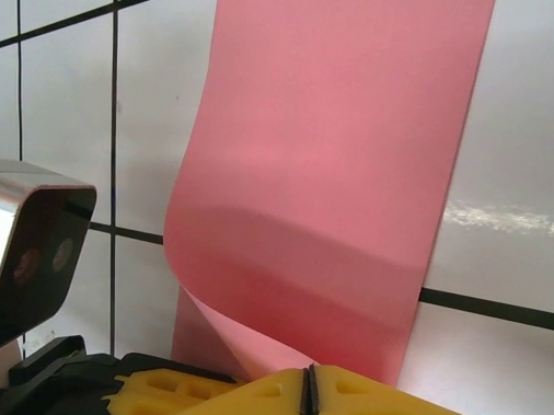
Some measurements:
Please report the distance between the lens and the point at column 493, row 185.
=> Approximately 101 mm.
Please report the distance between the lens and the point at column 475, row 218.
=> Approximately 104 mm.
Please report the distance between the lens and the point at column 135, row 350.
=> Approximately 198 mm.
